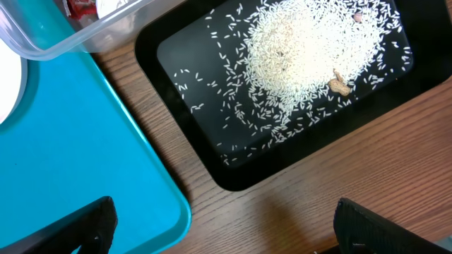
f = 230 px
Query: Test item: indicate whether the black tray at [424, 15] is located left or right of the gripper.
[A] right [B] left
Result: A
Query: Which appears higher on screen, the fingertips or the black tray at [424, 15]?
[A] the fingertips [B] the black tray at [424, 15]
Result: B
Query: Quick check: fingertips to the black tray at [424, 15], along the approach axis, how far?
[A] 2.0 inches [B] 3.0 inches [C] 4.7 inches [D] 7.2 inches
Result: D
